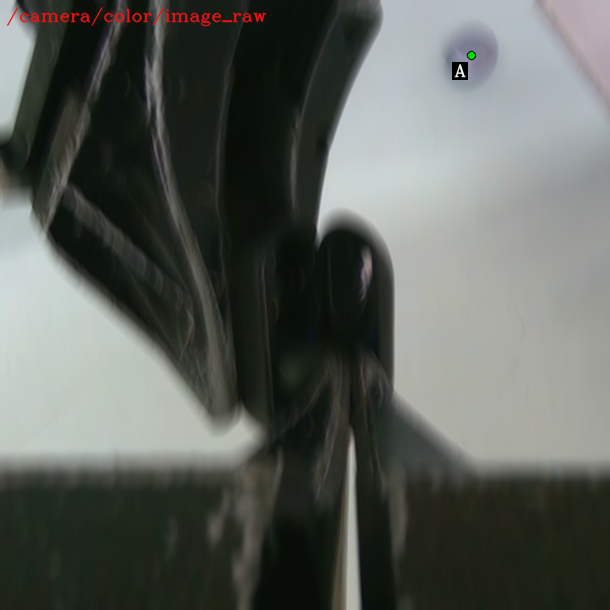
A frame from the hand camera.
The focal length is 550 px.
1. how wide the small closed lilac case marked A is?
0.060 metres.
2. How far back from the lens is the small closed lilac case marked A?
0.586 metres.
